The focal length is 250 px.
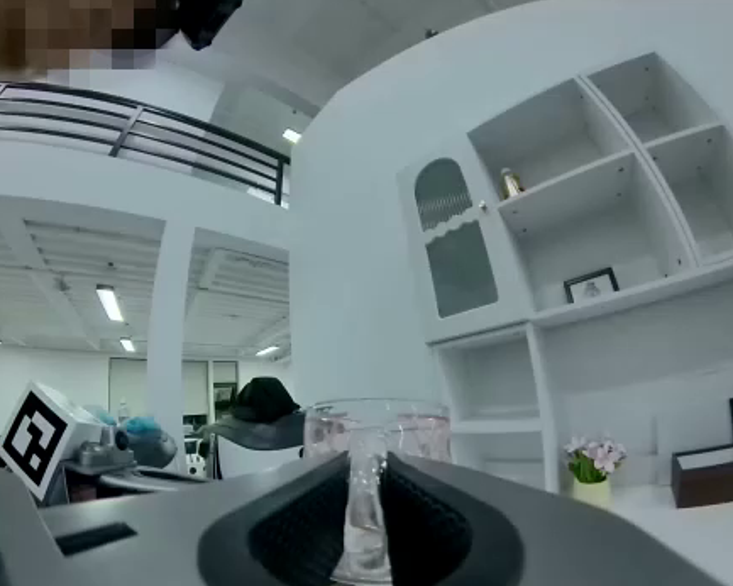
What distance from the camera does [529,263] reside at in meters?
0.78

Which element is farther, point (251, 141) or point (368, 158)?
point (251, 141)

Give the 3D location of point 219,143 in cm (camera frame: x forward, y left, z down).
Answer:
(249.7, 162.5, -171.1)

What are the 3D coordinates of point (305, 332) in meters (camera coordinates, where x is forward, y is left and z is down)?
(1.762, 0.432, 0.275)

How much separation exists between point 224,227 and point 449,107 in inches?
67.67

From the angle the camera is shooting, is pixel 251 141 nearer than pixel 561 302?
No

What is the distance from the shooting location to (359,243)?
58.37 inches

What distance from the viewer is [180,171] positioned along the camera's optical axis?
220.6 cm

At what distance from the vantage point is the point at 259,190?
100.42 inches

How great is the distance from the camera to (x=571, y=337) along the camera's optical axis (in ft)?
2.09

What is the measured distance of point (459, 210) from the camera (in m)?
0.73

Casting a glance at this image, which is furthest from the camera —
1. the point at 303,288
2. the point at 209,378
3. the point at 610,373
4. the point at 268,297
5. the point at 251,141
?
the point at 209,378

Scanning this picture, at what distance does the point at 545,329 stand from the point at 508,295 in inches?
10.24

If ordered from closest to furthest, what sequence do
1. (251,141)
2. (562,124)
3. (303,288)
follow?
(562,124)
(303,288)
(251,141)

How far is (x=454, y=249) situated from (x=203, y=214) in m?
1.88

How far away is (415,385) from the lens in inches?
39.95

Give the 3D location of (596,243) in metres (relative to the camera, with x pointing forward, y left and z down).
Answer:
(0.621, -0.694, -0.176)

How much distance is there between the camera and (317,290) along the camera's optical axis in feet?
5.70

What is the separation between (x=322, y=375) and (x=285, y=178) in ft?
7.53

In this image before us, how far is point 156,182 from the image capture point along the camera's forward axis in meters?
1.53

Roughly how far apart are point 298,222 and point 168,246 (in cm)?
105.0

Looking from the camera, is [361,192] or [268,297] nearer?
[361,192]

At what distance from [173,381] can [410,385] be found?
135.6 cm
